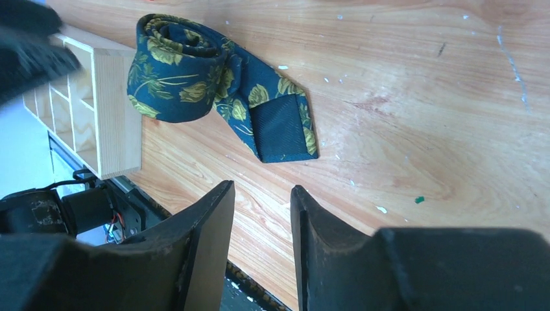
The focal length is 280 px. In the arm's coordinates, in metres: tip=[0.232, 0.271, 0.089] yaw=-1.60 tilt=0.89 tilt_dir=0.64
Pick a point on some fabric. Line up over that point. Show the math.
Fabric: at (195, 72)
Spot straight below the gripper: (326, 160)
Offset right in the image ≈ -0.070 m
Offset up in the image ≈ 0.063 m
Image right, in the arm's axes = (cos(yaw), sin(yaw)) = (cos(-1.60), sin(-1.60)) = (-0.029, -1.000)
Image up, in the arm's axes = (-sin(yaw), cos(yaw)) = (1.000, -0.029)
Move = offset right · image right + offset up · image up = -0.070 · (-0.029, -1.000) + 0.063 · (1.000, -0.029) = (0.065, 0.068) m
New position = tip + move = (0.232, 0.271) + (0.065, 0.068) = (0.297, 0.339) m
Distance to move = √(0.065² + 0.068²) = 0.094 m
Already lined up (within 0.02 m)? 0.094 ≥ 0.02, so no
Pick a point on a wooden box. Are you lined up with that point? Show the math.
Wooden box: at (81, 105)
Spot straight below the gripper: (326, 160)
Offset right in the image ≈ -0.336 m
Offset up in the image ≈ 0.035 m
Image right, in the arm's axes = (cos(yaw), sin(yaw)) = (cos(-1.60), sin(-1.60)) = (-0.029, -1.000)
Image up, in the arm's axes = (-sin(yaw), cos(yaw)) = (1.000, -0.029)
Move = offset right · image right + offset up · image up = -0.336 · (-0.029, -1.000) + 0.035 · (1.000, -0.029) = (0.045, 0.335) m
New position = tip + move = (0.232, 0.271) + (0.045, 0.335) = (0.277, 0.606) m
Distance to move = √(0.045² + 0.335²) = 0.338 m
Lined up (within 0.02 m)? 0.338 ≥ 0.02, so no
